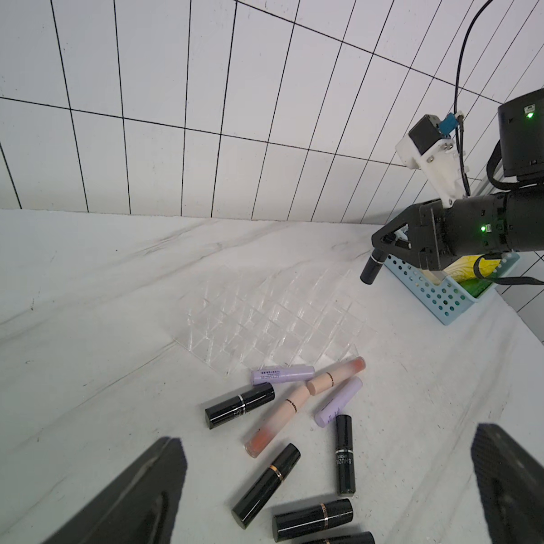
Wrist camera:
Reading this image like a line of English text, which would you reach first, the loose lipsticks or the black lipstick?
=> the loose lipsticks
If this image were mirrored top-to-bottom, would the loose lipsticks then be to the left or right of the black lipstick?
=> left
